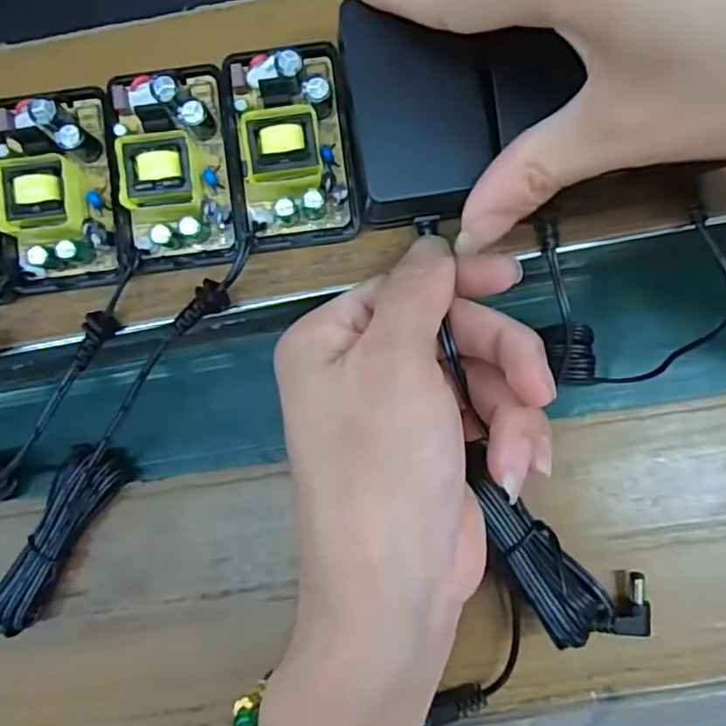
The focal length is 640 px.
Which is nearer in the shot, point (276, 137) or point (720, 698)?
point (276, 137)

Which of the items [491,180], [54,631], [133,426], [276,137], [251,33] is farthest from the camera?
[133,426]

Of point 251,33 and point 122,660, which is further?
point 122,660

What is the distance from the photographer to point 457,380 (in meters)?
0.214

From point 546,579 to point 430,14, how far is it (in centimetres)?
18.9

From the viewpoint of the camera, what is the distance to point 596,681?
26.1 centimetres

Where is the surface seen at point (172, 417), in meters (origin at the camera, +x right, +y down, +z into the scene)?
(-0.097, 0.026, 0.322)

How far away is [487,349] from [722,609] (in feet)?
0.496

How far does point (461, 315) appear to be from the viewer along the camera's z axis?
8.30 inches

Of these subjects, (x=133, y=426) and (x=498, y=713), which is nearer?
(x=498, y=713)

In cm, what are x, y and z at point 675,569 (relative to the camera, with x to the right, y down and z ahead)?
(12.0, 7.8, 26.8)

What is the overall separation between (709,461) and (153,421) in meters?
0.245

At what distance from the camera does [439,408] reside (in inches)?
6.92

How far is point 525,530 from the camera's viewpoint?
239 mm

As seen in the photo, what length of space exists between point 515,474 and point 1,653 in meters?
0.220

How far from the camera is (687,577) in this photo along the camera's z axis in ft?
0.876

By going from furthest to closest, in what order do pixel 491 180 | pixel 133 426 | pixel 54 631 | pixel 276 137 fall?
pixel 133 426 > pixel 54 631 > pixel 276 137 > pixel 491 180

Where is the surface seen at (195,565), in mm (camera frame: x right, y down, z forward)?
(-70, 82, 268)

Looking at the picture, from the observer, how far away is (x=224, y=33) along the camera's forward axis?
234 millimetres

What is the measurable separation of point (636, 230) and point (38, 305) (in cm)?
23.4

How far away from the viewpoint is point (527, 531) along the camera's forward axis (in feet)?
0.783

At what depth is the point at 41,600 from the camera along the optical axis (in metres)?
0.255

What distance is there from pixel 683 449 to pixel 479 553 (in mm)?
122
